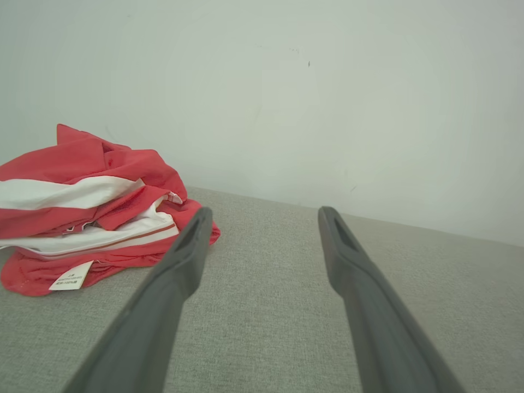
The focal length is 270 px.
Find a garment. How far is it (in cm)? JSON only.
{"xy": [83, 202], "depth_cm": 24.2}
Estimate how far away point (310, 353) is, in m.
0.23
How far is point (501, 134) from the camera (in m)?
0.61
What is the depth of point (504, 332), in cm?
29.7
